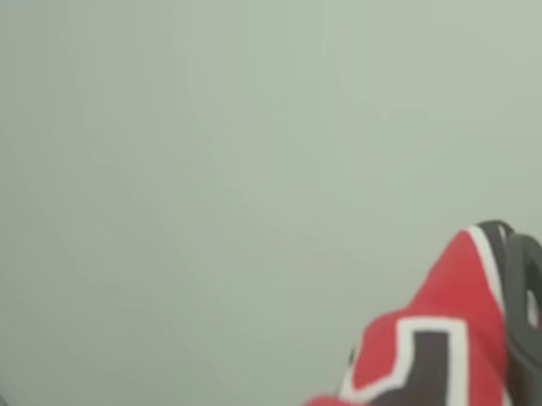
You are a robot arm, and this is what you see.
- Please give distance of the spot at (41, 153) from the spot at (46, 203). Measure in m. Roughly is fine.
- about 0.07 metres
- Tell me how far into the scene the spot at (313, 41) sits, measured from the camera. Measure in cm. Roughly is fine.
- about 75 centimetres
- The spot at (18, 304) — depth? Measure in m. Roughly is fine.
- about 1.09 metres
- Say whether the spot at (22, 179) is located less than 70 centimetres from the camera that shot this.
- no
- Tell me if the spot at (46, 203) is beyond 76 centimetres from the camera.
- yes
